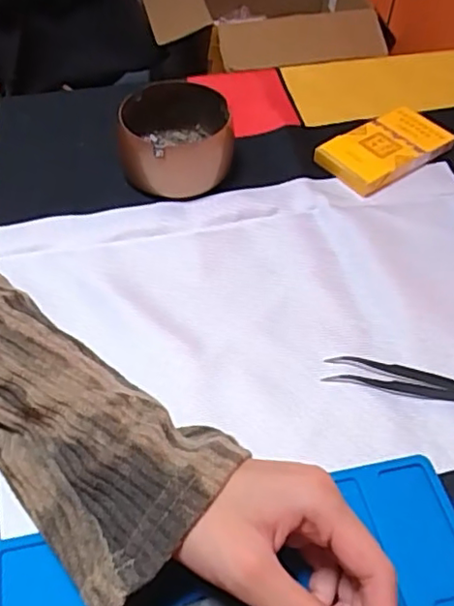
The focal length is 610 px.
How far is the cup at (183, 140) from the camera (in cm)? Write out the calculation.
Edges: (175, 80), (175, 199)
Real span ≈ 9.2 cm
Span in the image = 199 - 80 = 119 px
Depth = focal length · real span / span in the image = 610 · 9.2 / 119 = 47.2 cm
